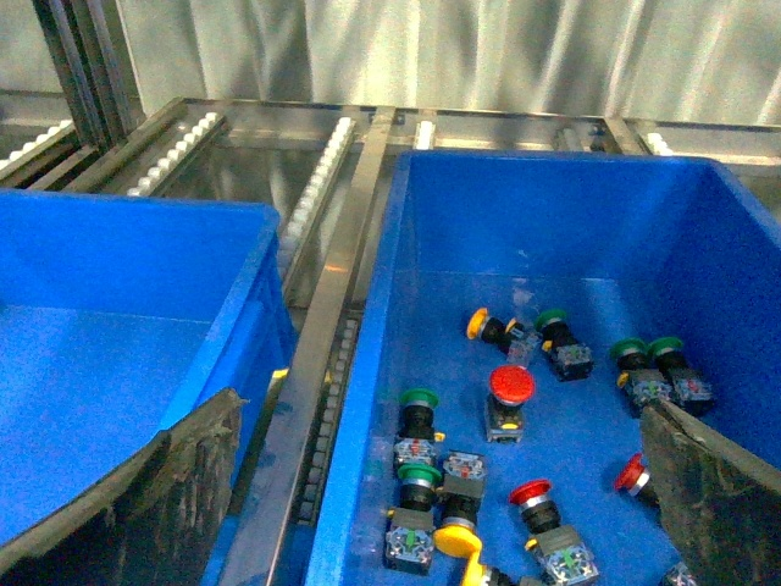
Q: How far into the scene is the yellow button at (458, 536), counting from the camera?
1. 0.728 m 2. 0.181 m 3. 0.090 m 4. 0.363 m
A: 4
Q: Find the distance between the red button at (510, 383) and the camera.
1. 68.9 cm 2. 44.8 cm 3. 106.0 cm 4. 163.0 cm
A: 2
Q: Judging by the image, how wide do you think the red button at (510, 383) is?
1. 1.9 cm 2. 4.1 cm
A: 2
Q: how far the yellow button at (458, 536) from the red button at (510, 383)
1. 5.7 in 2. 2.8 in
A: 1
